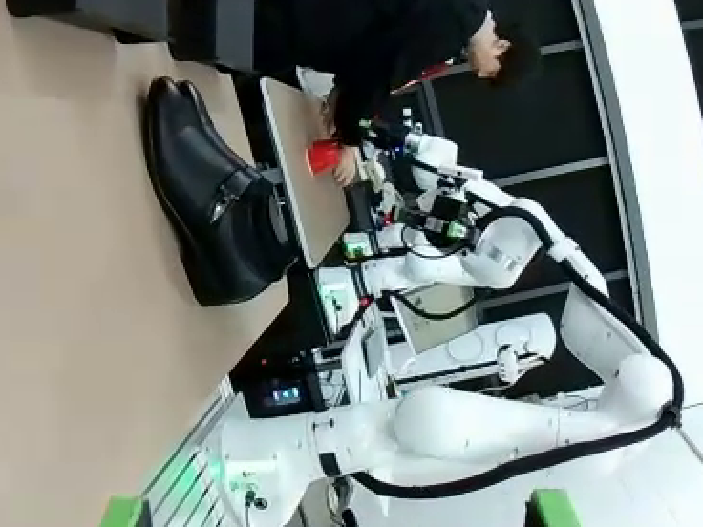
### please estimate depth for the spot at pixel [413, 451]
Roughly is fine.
~1.0 m

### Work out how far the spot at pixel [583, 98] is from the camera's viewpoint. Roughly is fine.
~4.4 m

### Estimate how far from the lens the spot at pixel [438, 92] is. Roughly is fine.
~4.5 m

